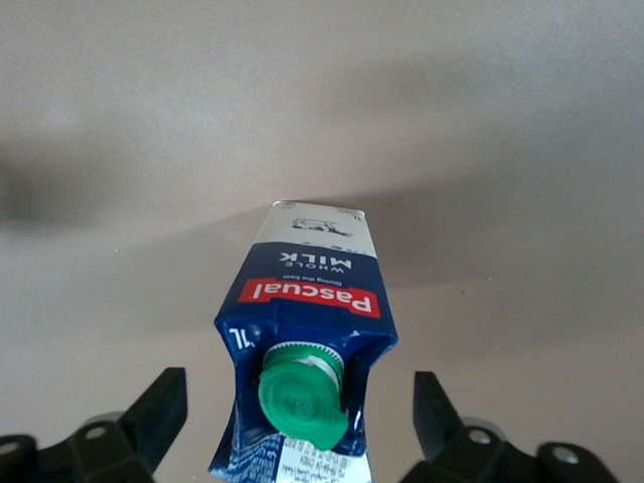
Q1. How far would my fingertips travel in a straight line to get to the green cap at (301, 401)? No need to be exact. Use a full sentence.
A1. Measured at the fingertips, my distance to the green cap at (301, 401) is 3 cm.

